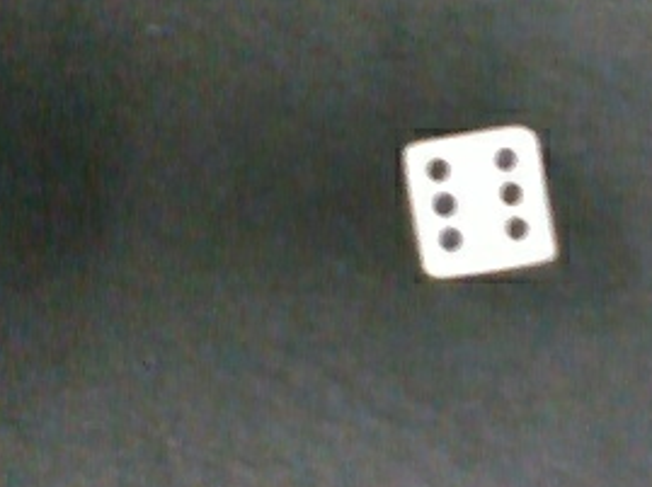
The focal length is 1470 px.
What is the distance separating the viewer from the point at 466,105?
0.631 feet

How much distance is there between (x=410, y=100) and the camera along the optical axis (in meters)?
0.19

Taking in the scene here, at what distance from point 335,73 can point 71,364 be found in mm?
52

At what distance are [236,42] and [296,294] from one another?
34 millimetres

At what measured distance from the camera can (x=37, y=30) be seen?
0.20 meters

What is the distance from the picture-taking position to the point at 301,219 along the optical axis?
195 mm

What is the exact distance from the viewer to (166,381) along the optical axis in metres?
0.20

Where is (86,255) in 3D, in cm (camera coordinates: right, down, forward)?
(-3.1, 0.2, 19.9)

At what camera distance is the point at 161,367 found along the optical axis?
197mm

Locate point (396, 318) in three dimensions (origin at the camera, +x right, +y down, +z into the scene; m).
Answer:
(0.009, 0.010, 0.193)

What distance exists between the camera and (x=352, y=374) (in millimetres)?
193

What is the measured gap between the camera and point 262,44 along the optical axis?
0.20 meters

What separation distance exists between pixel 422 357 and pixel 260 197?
0.03 m

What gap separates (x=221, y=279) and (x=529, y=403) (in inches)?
1.72

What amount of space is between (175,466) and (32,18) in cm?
6.2

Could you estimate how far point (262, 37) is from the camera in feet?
0.64

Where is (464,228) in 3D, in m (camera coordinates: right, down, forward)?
(0.016, -0.002, 0.176)

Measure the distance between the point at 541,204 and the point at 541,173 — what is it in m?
0.02
